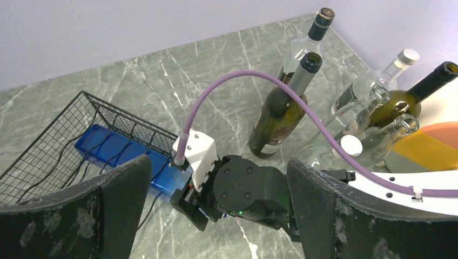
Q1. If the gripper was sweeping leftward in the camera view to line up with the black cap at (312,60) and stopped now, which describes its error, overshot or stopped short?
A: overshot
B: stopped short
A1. A

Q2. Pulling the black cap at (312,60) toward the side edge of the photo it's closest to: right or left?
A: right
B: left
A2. A

